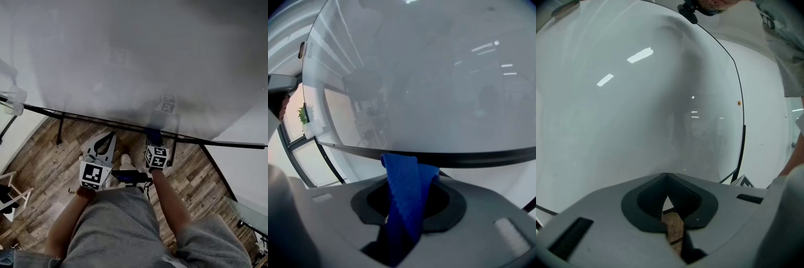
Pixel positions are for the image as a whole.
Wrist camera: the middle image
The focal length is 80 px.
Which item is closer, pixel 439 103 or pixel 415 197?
pixel 415 197

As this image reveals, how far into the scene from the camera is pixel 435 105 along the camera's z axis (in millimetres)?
94

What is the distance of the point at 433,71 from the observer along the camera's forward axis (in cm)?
7.9

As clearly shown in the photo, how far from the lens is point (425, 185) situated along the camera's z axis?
7.9cm

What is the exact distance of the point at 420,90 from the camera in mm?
96

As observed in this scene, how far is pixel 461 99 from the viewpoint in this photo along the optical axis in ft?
0.251

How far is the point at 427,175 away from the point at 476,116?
9.6cm

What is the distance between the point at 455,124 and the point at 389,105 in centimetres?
10.2

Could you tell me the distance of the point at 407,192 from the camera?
68 millimetres

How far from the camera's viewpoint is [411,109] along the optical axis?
109 mm

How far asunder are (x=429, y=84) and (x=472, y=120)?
74 mm

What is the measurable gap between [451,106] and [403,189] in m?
0.111

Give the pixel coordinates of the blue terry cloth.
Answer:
(405, 178)

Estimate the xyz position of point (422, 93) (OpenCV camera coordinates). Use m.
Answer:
(0.027, -0.053, 0.096)

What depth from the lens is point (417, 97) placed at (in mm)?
100

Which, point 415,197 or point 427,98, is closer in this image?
point 415,197

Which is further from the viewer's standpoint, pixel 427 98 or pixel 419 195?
pixel 427 98

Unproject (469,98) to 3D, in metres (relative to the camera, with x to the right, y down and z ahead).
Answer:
(0.080, -0.044, 0.071)
